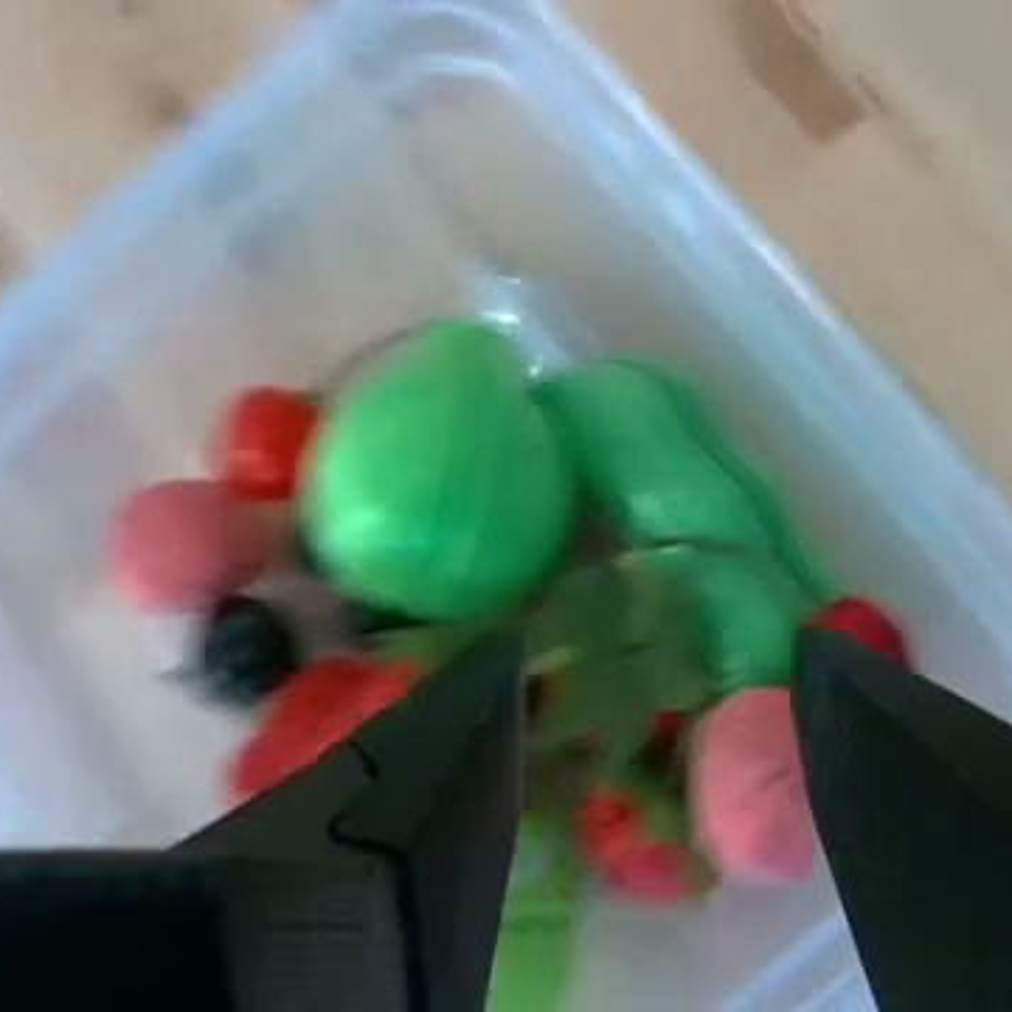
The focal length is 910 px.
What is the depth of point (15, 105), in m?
0.21
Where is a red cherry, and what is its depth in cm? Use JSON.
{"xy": [271, 417], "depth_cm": 17.3}
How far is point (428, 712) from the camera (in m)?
0.08
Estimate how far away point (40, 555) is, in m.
0.21
